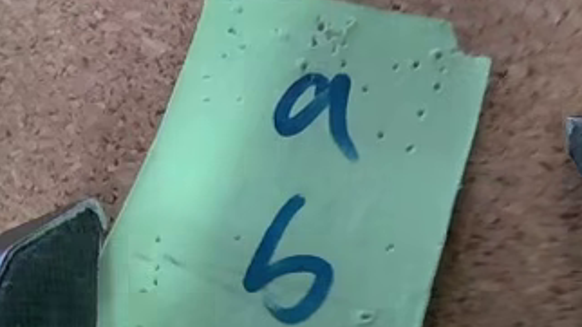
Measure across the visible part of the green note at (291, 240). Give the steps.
True size ≈ 5.3 cm
Edges: (129, 197), (433, 279)
Apparent size = sqrt((433 - 129)^2 + (279 - 197)^2) = 315 px
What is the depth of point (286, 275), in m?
0.112
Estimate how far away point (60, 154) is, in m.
0.130
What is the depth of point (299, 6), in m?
0.131
